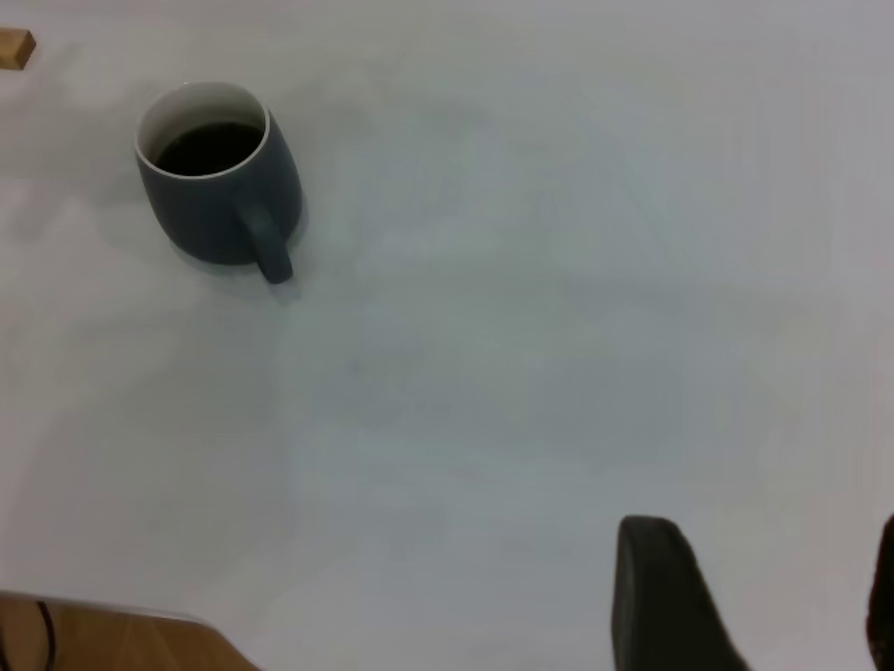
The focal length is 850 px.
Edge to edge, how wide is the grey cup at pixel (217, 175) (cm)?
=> It measures about 9.4 cm.
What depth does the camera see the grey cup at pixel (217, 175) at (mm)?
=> I'd say 493 mm.
